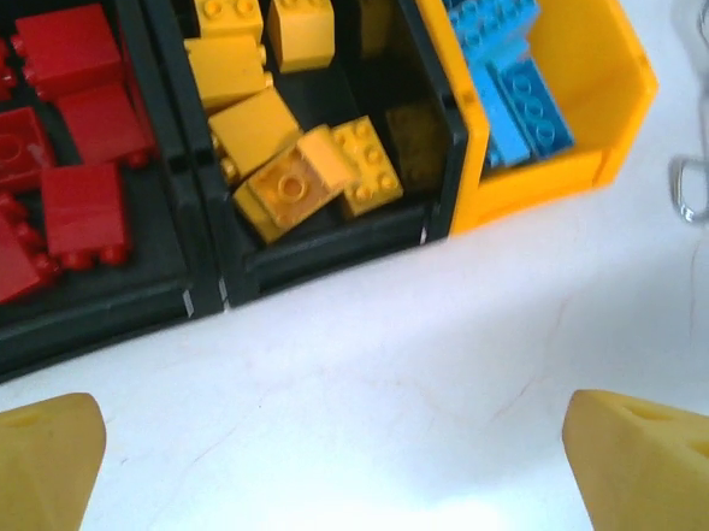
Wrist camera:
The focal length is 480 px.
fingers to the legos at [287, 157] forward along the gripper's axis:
6 in
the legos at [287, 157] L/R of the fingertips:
left
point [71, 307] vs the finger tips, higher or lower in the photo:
higher
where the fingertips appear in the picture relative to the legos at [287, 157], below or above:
below
